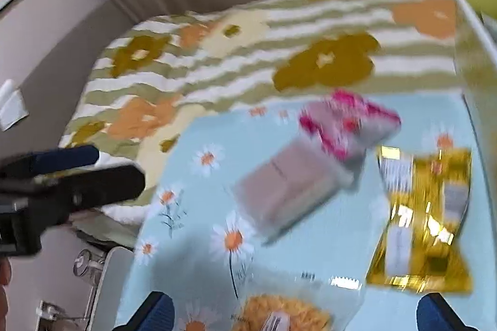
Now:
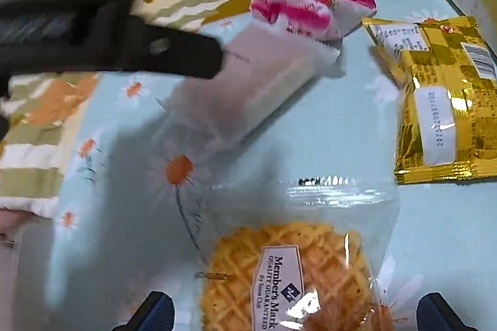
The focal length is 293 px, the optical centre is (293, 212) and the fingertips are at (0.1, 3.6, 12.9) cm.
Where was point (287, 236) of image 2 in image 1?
[287, 306]
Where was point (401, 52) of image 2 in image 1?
[390, 191]
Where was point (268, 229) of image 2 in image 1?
[278, 299]
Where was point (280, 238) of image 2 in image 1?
[283, 306]
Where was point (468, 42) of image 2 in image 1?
[450, 181]
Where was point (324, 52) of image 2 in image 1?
[342, 174]
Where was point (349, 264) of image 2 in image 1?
out of view
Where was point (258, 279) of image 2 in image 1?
[265, 327]
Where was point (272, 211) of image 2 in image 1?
[284, 287]
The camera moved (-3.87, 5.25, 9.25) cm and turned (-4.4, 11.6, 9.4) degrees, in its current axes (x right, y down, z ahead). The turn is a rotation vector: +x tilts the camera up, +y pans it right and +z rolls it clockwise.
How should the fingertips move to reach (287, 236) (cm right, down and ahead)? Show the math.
In image 1: (287, 306)
Lens distortion: too large to triangulate
Depth by eye ≈ 14.2 cm
Right of the camera = (x - centre x) · depth / focal length = (287 - 293) · 14.2 / 293 = -0.3 cm
Down from the camera = (y - centre y) · depth / focal length = (236 - 212) · 14.2 / 293 = 1.2 cm
Offset = (right, down, depth) - fingertips = (-0.3, 1.2, 14.2) - (0.1, 3.6, 12.9) = (-0.4, -2.4, 1.3) cm
Would the fingertips close on that exact spot? no
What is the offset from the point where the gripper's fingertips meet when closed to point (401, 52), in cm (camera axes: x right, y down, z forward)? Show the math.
In image 1: (390, 191)
Lens distortion: too large to triangulate
Depth by eye ≈ 14.7 cm
Right of the camera ≈ 6.4 cm
Down from the camera ≈ -9.6 cm
Offset = (right, down, depth) - fingertips = (6.4, -9.6, 14.7) - (0.1, 3.6, 12.9) = (6.3, -13.2, 1.8) cm
Would the fingertips close on that exact spot? no
